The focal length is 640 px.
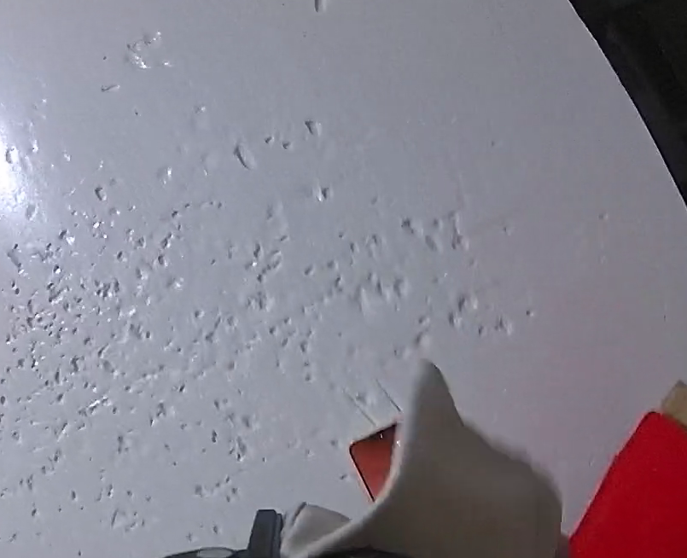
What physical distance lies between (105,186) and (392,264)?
1.100 ft

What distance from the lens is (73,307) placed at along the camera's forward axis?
0.70m

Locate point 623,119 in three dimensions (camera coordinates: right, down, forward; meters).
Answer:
(0.307, -0.183, 0.638)

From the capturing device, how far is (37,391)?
71.4cm

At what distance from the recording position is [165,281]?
2.264 ft

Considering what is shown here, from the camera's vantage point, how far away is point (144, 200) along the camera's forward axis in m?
0.69

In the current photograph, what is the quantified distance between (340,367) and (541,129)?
33.8 centimetres

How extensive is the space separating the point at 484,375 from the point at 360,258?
0.18 metres

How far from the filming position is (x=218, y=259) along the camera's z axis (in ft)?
2.24

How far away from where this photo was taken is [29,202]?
0.70 metres

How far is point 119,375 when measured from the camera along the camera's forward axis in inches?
27.67

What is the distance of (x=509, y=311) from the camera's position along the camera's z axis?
2.165 feet

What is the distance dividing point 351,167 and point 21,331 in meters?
0.44

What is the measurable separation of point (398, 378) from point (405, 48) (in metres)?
0.36

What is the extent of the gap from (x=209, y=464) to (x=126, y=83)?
1.490 feet

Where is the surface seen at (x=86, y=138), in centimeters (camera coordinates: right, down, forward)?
(-29.3, -17.1, 68.6)

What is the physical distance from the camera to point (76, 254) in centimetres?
69.7

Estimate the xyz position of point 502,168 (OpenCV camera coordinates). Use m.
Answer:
(0.167, -0.119, 0.652)
